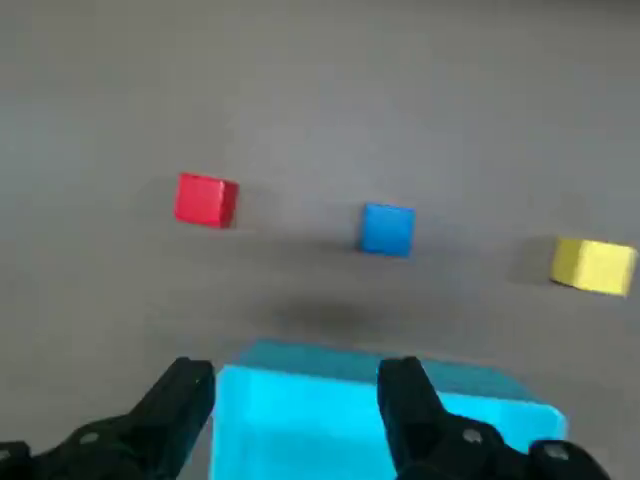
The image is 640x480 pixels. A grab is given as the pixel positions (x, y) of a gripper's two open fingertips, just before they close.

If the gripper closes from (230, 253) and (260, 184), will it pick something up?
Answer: No

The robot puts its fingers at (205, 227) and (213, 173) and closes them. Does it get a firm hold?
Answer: Yes

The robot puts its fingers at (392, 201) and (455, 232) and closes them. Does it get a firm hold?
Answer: No

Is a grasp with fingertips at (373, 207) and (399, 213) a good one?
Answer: No

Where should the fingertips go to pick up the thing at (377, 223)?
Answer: [[352, 225], [417, 232]]

